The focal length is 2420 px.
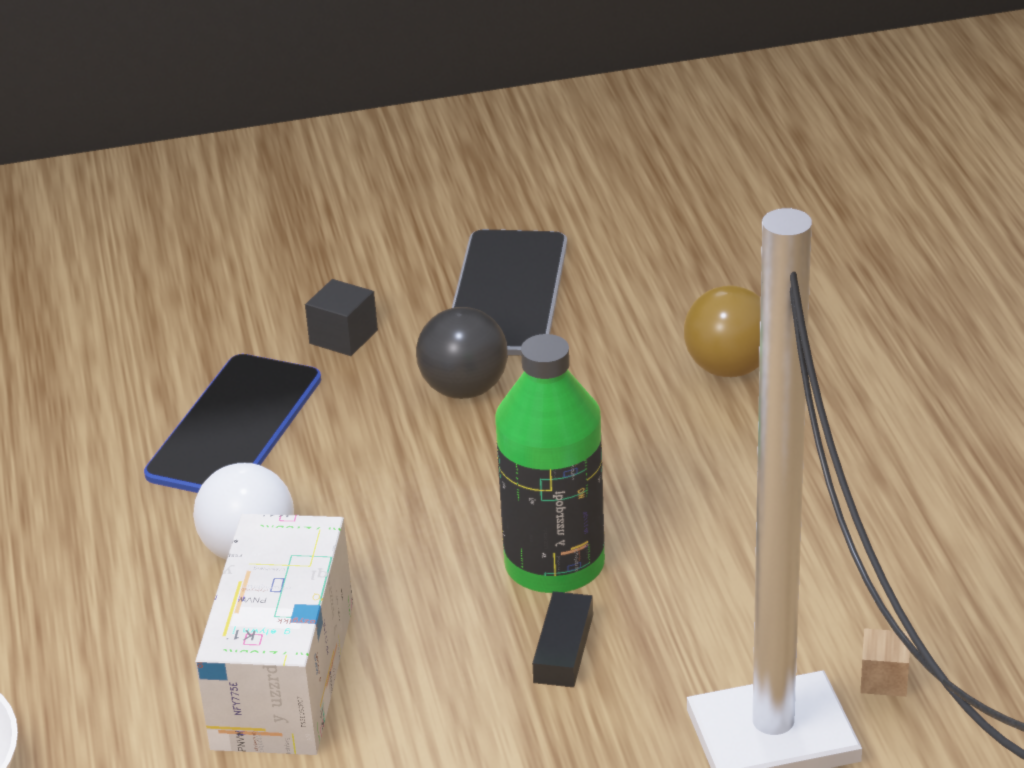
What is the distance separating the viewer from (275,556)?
1.514 m

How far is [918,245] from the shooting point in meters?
1.897

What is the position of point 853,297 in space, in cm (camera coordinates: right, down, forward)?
(26.0, -6.6, 184.4)

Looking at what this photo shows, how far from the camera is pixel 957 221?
1.922 m

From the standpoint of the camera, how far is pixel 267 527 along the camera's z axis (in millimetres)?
1537

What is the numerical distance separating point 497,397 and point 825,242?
12.57 inches

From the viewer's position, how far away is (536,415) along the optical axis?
4.968 feet

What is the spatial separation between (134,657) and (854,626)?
18.22 inches

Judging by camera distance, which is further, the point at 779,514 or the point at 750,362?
the point at 750,362

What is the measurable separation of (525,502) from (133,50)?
26.69 inches

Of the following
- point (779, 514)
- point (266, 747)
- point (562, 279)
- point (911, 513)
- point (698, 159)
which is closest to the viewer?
point (779, 514)

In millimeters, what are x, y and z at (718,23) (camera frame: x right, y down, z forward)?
(182, -318, 2136)

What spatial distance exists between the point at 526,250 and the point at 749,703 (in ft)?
1.764

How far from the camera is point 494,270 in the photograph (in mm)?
1881

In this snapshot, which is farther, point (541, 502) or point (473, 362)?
point (473, 362)

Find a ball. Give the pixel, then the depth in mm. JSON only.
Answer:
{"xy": [235, 501], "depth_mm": 1584}

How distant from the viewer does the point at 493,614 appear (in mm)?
1574

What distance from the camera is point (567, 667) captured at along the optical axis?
59.29 inches
